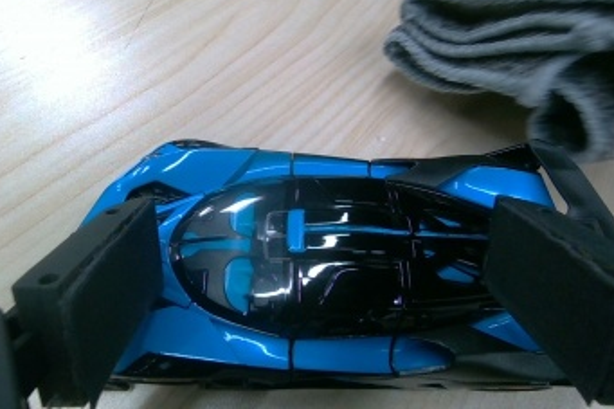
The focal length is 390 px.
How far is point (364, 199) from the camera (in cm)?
10.5
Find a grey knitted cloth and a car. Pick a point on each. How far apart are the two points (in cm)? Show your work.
Grey knitted cloth: at (548, 40), depth ≈ 12.9 cm
Car: at (325, 292), depth ≈ 9.4 cm
Difference across the image ≈ 10.8 cm
Depth difference = 12.9 − 9.4 = 3.5 cm
Distance = √(difference across the image² + depth difference²) = √(10.8² + 3.5²) = 11.4 cm
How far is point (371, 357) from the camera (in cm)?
9.4
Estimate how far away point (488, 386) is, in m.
0.101
